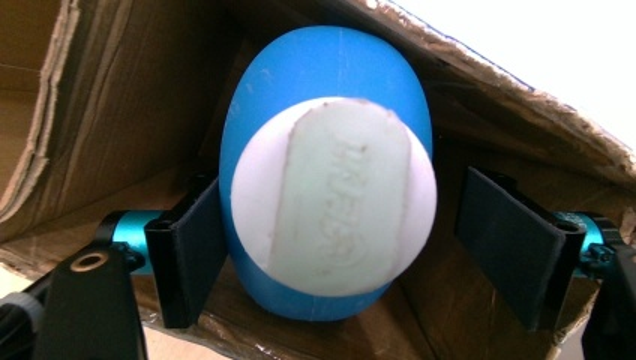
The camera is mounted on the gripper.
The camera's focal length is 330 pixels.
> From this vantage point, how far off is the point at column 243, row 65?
Maybe 233 millimetres.
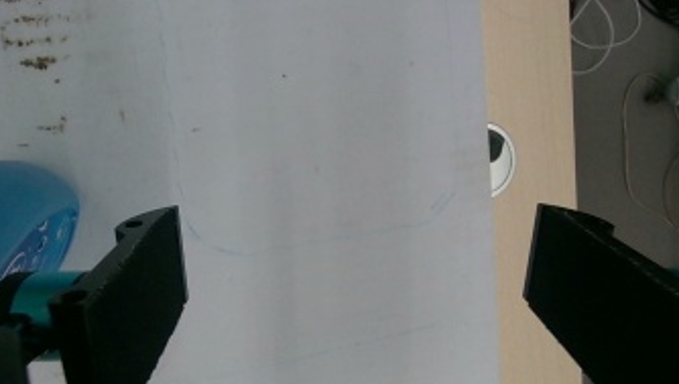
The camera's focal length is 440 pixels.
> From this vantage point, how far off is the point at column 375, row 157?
Maybe 282 millimetres.
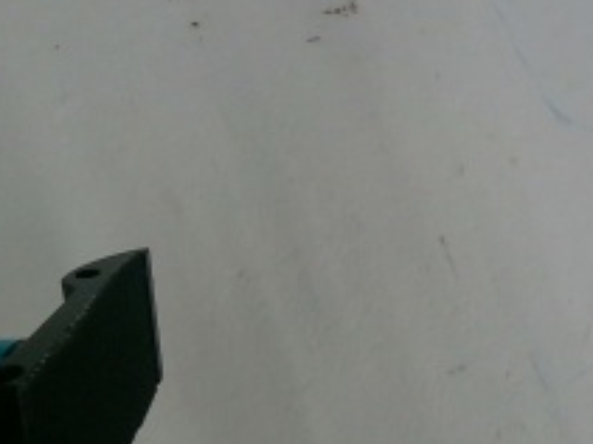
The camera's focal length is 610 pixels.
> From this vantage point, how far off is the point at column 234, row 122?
Maybe 212 millimetres.
